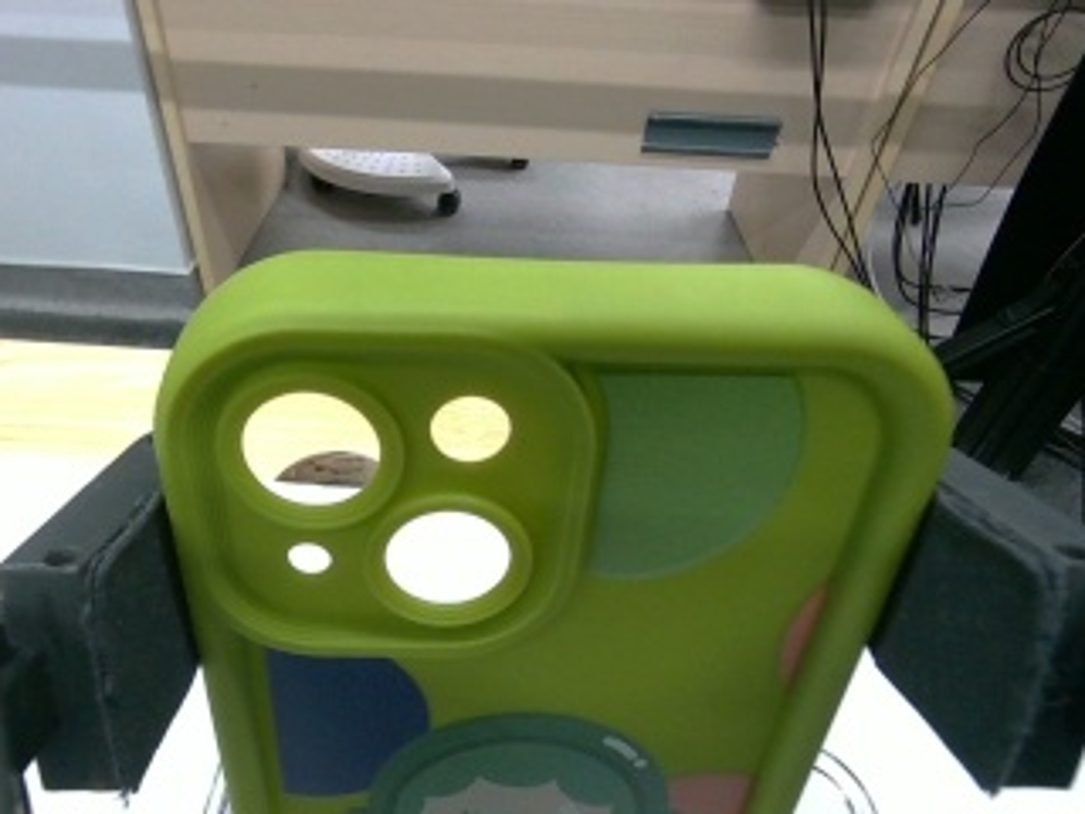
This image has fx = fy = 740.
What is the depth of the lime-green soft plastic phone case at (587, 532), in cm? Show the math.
Real size ≈ 6.7 cm
Edge pixels: (174, 532), (910, 532)
Size in pixels = 910 - 174 = 736 px
Depth = focal length × real size / size in pixels = 740 × 6.7 / 736 = 6.7 cm
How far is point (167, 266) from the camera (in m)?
1.421
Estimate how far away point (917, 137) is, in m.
1.172
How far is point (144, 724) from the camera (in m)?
0.071
